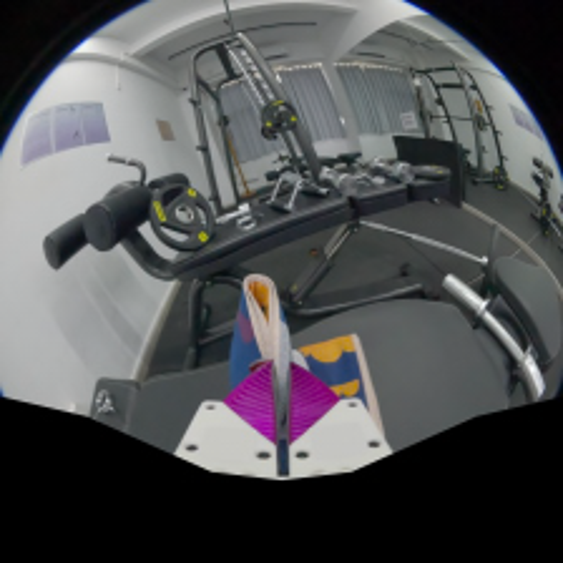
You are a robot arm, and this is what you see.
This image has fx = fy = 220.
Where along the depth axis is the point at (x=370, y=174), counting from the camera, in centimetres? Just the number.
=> 77
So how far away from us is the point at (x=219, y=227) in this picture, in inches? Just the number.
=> 31
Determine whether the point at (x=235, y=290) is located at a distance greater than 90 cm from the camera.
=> Yes.
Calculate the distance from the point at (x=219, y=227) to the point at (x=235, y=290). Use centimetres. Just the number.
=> 86
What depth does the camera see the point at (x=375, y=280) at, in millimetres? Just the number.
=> 1208
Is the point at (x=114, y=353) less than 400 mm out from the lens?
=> No.
